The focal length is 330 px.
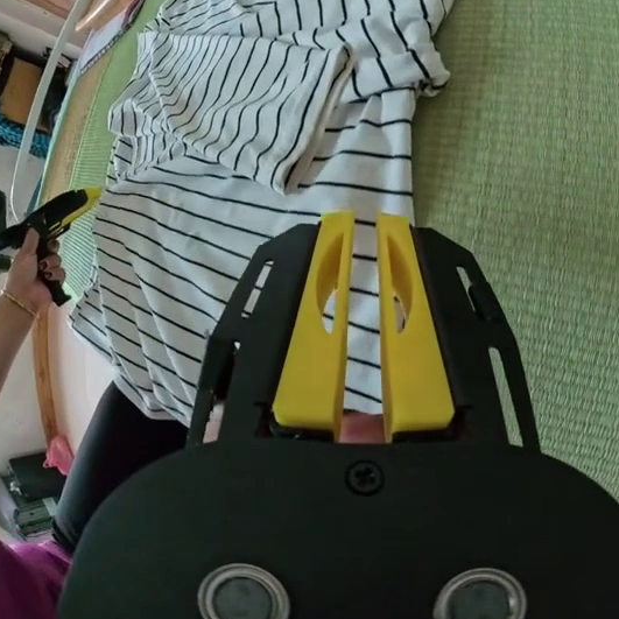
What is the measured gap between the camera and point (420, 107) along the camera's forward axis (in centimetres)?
18.9

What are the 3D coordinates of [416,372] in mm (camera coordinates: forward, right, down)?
(70, 23, 15)

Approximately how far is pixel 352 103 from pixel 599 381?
0.254 meters

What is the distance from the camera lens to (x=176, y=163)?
32.1 centimetres

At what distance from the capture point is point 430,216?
0.195 metres

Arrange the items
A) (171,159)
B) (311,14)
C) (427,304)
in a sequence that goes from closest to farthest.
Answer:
1. (427,304)
2. (311,14)
3. (171,159)

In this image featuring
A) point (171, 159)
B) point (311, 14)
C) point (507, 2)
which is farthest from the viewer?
point (171, 159)

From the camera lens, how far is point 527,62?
5.45 inches

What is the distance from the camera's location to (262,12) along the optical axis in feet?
0.824

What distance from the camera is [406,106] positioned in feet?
0.585

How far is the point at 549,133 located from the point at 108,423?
0.561 meters

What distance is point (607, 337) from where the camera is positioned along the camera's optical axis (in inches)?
5.48

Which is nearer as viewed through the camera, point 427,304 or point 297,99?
point 427,304

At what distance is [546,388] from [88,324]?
0.552 m

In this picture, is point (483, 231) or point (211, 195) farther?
point (211, 195)

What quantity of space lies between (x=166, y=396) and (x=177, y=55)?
429 mm

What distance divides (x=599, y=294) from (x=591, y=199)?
0.056 meters

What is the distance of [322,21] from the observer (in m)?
0.214

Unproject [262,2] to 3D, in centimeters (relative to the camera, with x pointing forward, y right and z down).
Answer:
(26.1, -7.1, -33.4)

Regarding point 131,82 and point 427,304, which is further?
point 131,82

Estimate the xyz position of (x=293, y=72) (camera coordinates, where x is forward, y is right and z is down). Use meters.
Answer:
(0.226, -0.021, -0.193)

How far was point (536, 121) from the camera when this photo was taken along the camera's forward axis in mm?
145

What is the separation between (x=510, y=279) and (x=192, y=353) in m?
0.280
